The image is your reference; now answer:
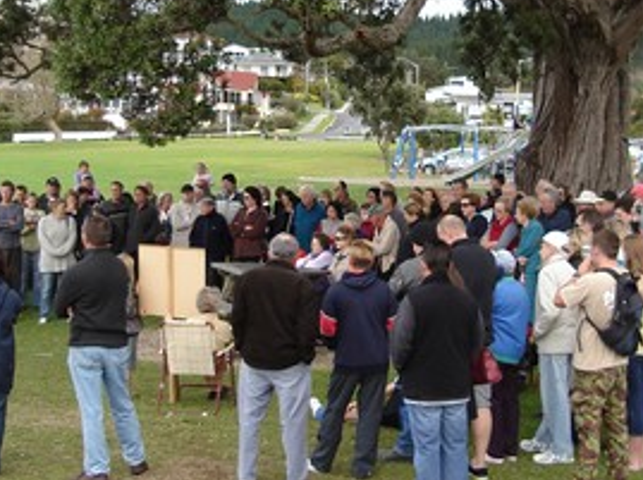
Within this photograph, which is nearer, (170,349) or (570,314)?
(570,314)

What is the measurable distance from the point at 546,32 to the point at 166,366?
1164 centimetres

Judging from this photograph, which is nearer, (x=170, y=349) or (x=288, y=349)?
(x=288, y=349)

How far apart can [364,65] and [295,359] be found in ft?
55.3

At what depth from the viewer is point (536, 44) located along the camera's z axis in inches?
832

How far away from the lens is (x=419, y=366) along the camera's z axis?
7809 millimetres

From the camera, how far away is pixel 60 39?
57.6ft

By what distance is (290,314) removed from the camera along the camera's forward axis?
27.6 feet

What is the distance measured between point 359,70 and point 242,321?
690 inches

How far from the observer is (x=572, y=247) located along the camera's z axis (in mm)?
9065

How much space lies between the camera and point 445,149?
191 ft

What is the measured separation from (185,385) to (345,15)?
499 centimetres

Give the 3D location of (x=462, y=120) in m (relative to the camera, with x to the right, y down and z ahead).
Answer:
(8.42, -7.13, 71.42)

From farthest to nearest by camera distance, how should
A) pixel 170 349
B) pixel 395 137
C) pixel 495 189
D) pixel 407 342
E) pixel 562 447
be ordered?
pixel 395 137, pixel 495 189, pixel 170 349, pixel 562 447, pixel 407 342

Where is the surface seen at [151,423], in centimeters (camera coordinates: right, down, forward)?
(-147, 159, 1070)

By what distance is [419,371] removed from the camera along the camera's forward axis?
781cm

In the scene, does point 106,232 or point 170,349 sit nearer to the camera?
point 106,232

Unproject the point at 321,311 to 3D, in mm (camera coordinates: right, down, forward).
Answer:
(4, 513, 8794)

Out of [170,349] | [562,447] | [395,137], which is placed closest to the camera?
[562,447]

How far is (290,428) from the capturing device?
28.1ft

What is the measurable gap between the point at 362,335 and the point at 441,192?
5893 mm

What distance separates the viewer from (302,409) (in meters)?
8.53

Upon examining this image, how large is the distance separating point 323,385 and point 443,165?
38.1 metres
